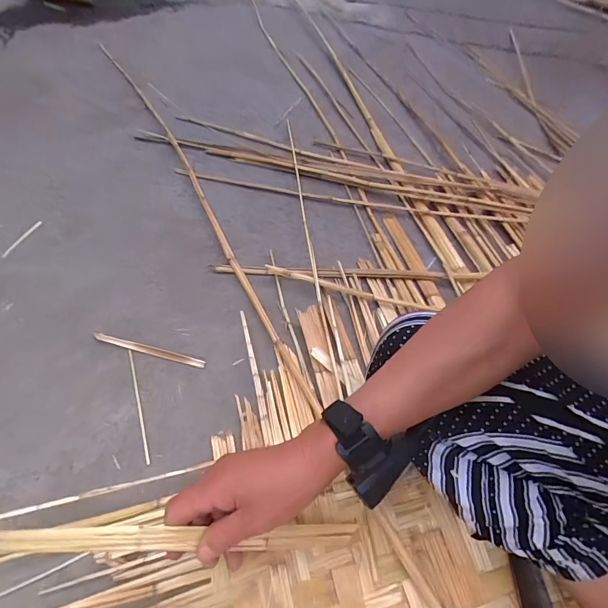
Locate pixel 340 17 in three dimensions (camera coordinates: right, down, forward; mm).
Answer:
(102, -794, 1106)

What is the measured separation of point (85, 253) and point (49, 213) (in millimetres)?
123

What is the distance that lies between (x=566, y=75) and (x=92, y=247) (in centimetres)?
109.3

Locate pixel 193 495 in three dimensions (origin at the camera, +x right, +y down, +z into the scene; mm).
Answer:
(-91, 158, 330)

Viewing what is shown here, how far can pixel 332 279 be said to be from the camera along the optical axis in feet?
2.023

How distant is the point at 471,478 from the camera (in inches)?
14.61

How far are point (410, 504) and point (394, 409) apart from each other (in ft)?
0.547

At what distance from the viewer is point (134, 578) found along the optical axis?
381mm

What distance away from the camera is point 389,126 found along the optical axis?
0.875 meters

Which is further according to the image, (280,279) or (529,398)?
(280,279)

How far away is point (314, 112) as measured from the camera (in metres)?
0.883

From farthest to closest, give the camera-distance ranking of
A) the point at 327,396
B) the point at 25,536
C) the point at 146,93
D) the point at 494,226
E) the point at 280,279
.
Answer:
the point at 146,93, the point at 494,226, the point at 280,279, the point at 327,396, the point at 25,536

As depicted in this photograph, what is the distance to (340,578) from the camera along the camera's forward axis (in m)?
0.390

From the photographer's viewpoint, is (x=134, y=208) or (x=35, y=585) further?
(x=134, y=208)

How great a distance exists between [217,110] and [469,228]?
2.203ft

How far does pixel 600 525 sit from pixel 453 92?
2.918 ft

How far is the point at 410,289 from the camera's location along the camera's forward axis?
60.5 cm

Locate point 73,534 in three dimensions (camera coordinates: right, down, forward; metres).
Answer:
(-0.175, 0.175, 0.304)

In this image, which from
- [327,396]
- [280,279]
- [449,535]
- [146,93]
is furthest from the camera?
[146,93]

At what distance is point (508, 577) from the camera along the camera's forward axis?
399mm

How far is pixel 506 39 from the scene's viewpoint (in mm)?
1133

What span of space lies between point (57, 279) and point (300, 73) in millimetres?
769
